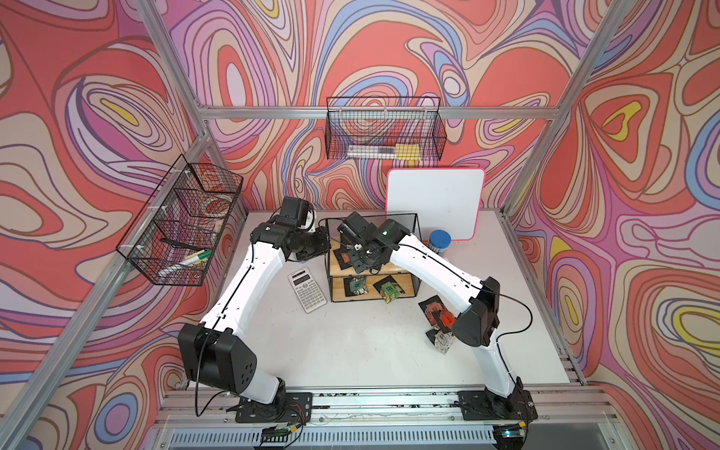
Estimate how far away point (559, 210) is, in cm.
92.8
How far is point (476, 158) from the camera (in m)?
1.066
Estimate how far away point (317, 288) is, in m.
0.970
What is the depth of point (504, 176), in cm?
113.7
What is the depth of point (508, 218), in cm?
126.0
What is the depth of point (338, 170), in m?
1.112
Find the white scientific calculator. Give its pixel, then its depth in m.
(305, 288), 0.971 m
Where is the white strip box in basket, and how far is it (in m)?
(355, 153), 0.836 m
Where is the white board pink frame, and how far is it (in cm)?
(451, 201), 99.8 cm
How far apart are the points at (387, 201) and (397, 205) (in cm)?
3.7
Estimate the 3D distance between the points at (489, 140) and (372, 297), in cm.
72.0
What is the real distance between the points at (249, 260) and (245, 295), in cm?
7.2
